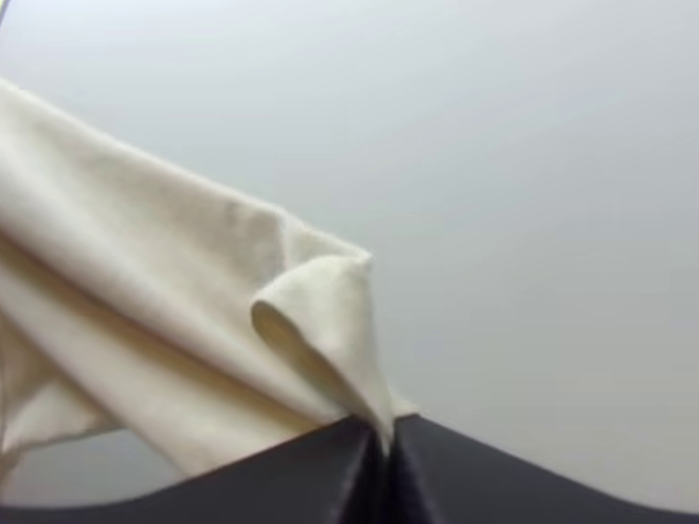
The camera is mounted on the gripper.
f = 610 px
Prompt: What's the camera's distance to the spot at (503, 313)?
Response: 17.1 inches.

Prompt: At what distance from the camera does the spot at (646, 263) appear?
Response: 15.2 inches.

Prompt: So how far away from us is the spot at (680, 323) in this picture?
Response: 14.7 inches.

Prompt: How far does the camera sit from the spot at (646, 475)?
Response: 14.8 inches.

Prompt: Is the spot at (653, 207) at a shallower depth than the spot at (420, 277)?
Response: Yes.

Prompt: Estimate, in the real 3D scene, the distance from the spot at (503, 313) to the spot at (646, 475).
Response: 6.4 inches.

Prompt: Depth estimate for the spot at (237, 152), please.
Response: 21.8 inches.

